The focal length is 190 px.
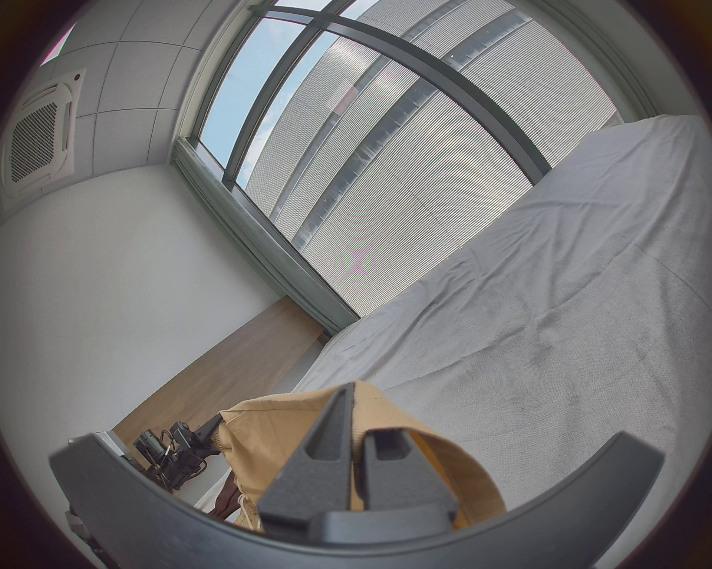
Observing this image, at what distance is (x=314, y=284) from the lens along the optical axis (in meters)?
1.284

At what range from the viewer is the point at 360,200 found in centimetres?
108.2

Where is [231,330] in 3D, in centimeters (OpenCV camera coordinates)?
(-77.3, 28.6, 105.8)

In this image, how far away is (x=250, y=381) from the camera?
35.12 inches

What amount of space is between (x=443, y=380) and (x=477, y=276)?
32.6 cm

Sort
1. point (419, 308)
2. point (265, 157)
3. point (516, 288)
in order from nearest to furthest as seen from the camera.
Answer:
point (516, 288)
point (419, 308)
point (265, 157)

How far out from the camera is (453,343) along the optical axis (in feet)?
1.160

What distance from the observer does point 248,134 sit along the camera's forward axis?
3.752 ft

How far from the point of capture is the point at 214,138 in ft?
4.355

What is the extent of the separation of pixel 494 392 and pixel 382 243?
1010 millimetres

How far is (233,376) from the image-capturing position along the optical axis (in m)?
0.850

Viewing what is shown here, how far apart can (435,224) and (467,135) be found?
510mm

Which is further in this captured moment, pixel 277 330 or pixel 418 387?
pixel 277 330

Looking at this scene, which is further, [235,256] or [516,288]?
[235,256]

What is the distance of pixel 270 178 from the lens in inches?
49.93

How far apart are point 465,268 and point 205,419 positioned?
1.268 meters

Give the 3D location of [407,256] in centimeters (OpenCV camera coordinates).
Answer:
(30.6, -16.8, 109.6)

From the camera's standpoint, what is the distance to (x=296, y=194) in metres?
1.236

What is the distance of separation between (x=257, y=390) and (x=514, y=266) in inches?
47.36

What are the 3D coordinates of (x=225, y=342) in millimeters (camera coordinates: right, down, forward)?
(-737, 326, 938)

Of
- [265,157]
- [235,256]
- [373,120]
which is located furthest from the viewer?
[235,256]

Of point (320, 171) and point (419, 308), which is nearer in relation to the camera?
point (419, 308)

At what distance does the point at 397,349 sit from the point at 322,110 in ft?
4.504
